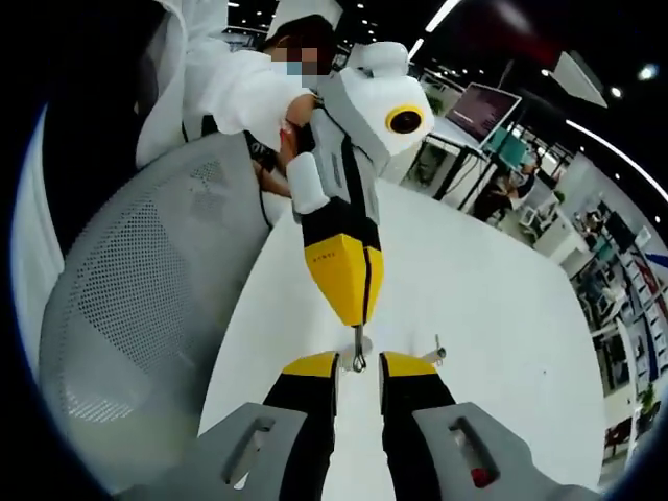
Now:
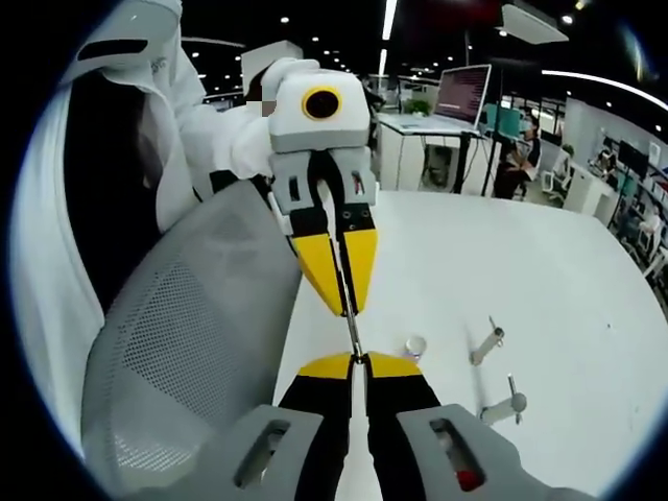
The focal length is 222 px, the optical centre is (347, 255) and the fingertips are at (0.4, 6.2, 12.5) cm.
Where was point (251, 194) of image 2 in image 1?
[238, 145]
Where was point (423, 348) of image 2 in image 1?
[369, 348]
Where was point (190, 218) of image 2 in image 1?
[171, 157]
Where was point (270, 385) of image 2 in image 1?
[215, 341]
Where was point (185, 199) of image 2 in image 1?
[171, 134]
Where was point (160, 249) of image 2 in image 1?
[133, 187]
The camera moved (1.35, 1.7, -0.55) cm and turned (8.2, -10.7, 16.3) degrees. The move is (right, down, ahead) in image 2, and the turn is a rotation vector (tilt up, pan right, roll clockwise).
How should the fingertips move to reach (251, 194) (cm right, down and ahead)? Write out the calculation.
Match in image 1: (238, 145)
Lens distortion: too large to triangulate
Estimated depth ≈ 29.1 cm
Right of the camera ≈ -14.0 cm
Down from the camera ≈ -8.9 cm
From the fingertips = (right, down, depth) - fingertips = (-14.0, -8.9, 29.1) - (0.4, 6.2, 12.5) = (-14.4, -15.1, 16.6) cm
Is that point where the fingertips would close? no
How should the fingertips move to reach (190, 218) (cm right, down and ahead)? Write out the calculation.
Match in image 1: (171, 157)
Lens distortion: too large to triangulate
Estimated depth ≈ 20.3 cm
Right of the camera ≈ -17.9 cm
Down from the camera ≈ -4.2 cm
From the fingertips = (right, down, depth) - fingertips = (-17.9, -4.2, 20.3) - (0.4, 6.2, 12.5) = (-18.3, -10.4, 7.8) cm
Is that point where the fingertips would close? no
